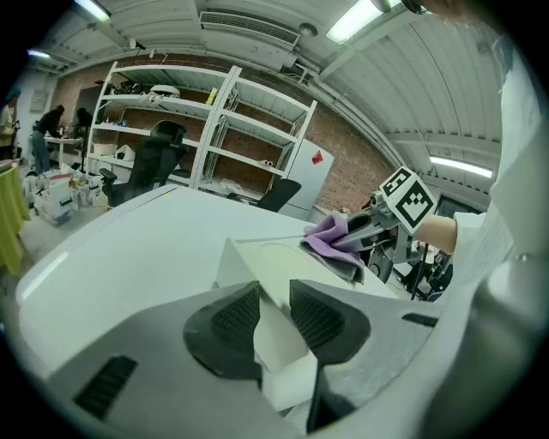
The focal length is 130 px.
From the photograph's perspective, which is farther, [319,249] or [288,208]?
[288,208]

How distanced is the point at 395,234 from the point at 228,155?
60.10 inches

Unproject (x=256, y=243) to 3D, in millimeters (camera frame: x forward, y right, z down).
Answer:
(182, -26, 38)

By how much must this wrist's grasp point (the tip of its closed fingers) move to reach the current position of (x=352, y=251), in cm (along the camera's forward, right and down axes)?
(10.5, 13.6, 1.0)

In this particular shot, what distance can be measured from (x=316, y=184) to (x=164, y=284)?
1.819m

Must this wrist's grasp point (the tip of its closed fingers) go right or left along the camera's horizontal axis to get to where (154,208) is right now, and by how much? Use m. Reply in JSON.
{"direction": "left", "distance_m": 0.332}

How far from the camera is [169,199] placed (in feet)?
1.157

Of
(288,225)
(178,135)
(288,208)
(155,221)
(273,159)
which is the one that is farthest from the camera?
(273,159)

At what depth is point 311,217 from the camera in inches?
86.14

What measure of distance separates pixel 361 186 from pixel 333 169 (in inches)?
36.94

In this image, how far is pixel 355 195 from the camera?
2.691 metres

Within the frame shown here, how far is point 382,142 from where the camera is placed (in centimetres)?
199.8

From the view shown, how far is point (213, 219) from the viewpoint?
1.202 feet

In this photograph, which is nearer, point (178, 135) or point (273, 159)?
point (178, 135)

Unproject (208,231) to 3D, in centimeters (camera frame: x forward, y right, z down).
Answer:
(30.6, -16.7, 3.5)

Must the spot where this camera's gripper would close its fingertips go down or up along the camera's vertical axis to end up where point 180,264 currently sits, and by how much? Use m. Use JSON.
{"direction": "down", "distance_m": 0.027}

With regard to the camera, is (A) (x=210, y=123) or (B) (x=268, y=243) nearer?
(B) (x=268, y=243)

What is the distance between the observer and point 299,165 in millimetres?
1559

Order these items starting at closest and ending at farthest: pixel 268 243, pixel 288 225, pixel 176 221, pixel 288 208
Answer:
pixel 268 243 → pixel 176 221 → pixel 288 225 → pixel 288 208

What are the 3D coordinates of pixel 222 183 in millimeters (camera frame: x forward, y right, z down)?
(1468, -627, -403)

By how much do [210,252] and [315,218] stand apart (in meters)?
2.055

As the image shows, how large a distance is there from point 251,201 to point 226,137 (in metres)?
1.170

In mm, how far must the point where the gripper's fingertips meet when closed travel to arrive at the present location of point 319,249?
125

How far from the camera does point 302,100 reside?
1716 millimetres

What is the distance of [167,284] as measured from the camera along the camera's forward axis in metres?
0.144

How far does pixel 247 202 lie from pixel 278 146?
1113mm

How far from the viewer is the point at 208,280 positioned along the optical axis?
7.25 inches
